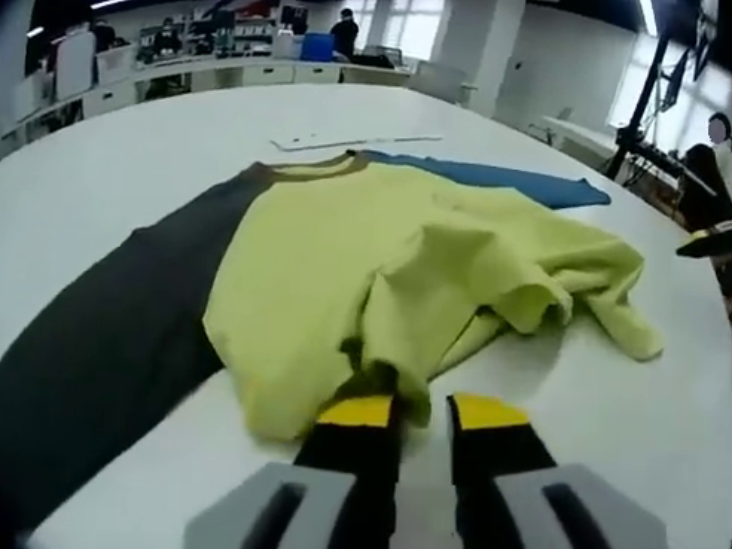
Tell me the distance from the camera to the spot at pixel (296,243). Roughly is fine.
Approx. 21 cm.
Let me know the depth of the spot at pixel (240,179). Roughly is fine.
Approx. 28 cm.
Which of the spot at pixel (203,298) or the spot at pixel (488,128) is the shorter distance from the camera?
The spot at pixel (203,298).
distance from the spot at pixel (240,179) to the spot at pixel (488,128)? Roughly is fine.
Approx. 66 cm.
I'm trying to tell which is farther from the camera, the spot at pixel (430,461) or the spot at pixel (633,82).
The spot at pixel (633,82).
Range to the spot at pixel (601,52)? Roughly is fine.
Approx. 272 cm.
How far is the spot at pixel (430,461) from the spot at pixel (296,243)? Roughly is fine.
Approx. 16 cm.
